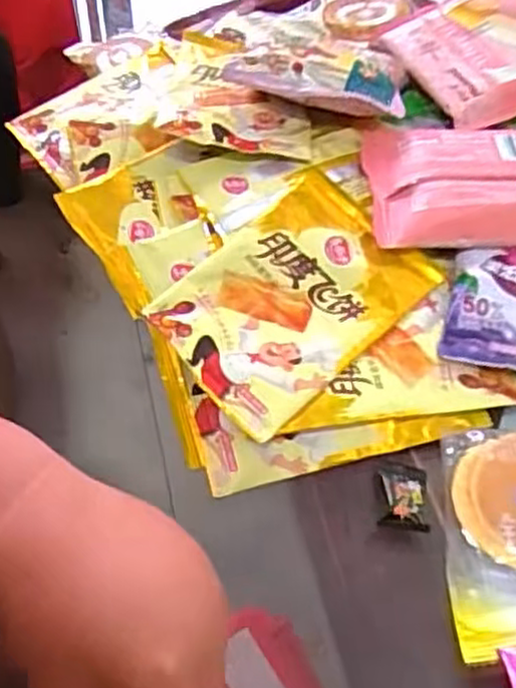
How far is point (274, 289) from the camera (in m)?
0.405
